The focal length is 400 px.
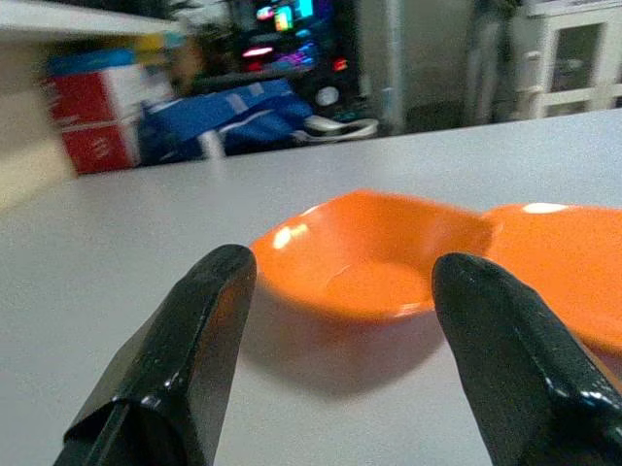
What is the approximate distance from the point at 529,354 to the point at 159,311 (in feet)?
0.207

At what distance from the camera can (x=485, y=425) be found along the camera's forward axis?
0.266 ft

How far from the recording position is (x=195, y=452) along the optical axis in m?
0.064

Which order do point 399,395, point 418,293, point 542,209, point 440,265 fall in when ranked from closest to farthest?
point 440,265 → point 399,395 → point 418,293 → point 542,209

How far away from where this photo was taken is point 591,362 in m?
0.061

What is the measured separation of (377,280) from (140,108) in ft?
2.497

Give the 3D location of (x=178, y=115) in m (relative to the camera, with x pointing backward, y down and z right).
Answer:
(-0.818, -0.248, -0.278)

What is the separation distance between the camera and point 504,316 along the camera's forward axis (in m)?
0.070

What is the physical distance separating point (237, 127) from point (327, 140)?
193 mm

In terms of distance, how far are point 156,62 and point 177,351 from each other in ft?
3.470

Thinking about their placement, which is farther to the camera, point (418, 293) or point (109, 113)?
point (109, 113)

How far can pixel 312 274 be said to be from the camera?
34.3 centimetres

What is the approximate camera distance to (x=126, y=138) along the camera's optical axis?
0.864m

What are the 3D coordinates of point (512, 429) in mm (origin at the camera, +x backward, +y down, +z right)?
(-69, 34, 35)

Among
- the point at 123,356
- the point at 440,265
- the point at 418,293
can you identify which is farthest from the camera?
the point at 418,293

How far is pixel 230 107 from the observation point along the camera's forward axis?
82.6cm

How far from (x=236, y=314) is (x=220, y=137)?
0.785m

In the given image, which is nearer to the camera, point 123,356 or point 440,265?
point 123,356

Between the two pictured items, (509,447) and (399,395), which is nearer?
(509,447)

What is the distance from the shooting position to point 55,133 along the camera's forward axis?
0.840m

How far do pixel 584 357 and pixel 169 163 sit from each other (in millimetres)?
926

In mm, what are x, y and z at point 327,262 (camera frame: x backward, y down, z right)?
(-360, 26, 13)

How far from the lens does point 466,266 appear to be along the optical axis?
3.44 inches
